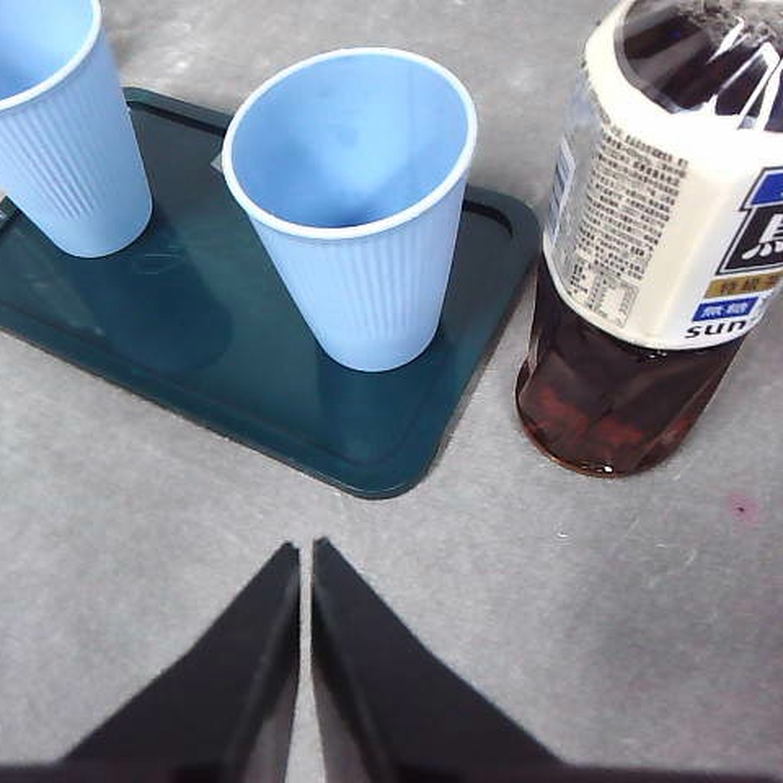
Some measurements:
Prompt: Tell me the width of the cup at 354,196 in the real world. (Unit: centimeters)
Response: 8 centimeters

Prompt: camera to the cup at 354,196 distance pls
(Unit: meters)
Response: 0.30 meters

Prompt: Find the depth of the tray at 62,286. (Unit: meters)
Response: 0.36 meters

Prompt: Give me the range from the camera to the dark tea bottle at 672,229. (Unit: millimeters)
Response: 162 millimeters

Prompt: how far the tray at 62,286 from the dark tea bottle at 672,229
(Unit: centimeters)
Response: 28 centimeters

